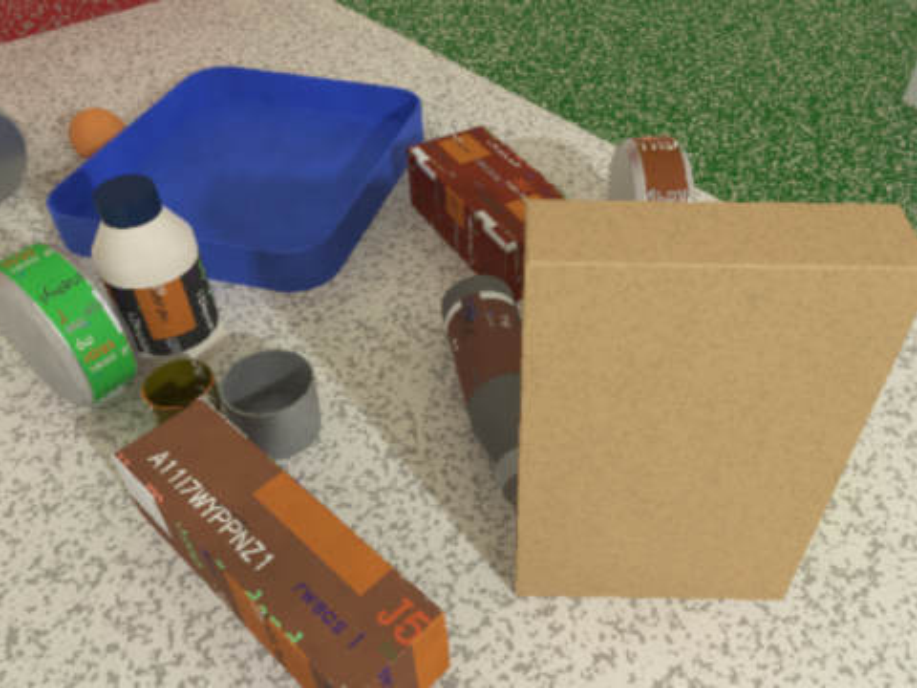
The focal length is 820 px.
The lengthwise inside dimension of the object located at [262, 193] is 22 cm.
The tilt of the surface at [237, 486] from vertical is 90 deg.
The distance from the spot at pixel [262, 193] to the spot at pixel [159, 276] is 19 cm.
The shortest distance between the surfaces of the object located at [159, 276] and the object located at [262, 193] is 3 cm.
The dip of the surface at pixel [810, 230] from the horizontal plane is 0 deg.
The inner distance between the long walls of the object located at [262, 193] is 20 cm.
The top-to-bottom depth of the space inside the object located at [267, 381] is 3 cm.
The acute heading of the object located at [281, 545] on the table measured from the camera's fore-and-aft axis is 44 deg.
